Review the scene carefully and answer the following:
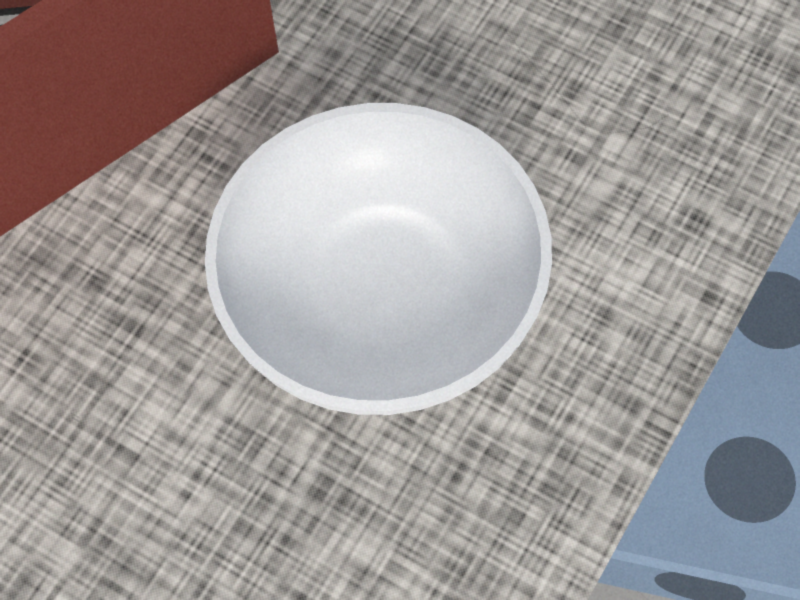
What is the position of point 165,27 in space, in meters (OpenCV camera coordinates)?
(-0.067, -0.078, 0.443)

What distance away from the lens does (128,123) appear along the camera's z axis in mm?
466

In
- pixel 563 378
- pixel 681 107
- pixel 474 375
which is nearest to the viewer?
pixel 474 375

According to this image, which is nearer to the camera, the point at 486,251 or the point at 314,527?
the point at 314,527

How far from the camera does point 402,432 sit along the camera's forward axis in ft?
1.42

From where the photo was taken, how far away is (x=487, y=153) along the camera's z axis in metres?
0.45

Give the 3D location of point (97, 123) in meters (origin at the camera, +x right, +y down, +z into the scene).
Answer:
(-0.089, -0.052, 0.455)

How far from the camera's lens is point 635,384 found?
43.8 cm

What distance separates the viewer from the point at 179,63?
0.46 meters

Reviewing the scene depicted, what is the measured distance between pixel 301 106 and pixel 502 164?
2.99 inches

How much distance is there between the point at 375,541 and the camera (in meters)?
0.42

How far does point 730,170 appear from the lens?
468 millimetres

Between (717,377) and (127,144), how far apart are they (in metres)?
0.19

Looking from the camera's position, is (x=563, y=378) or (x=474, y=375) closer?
(x=474, y=375)

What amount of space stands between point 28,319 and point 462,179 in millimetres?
134

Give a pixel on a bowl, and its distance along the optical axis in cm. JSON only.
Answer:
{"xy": [378, 258], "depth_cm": 45.4}

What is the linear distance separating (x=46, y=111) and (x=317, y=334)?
99mm

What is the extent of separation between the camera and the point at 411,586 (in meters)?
0.41
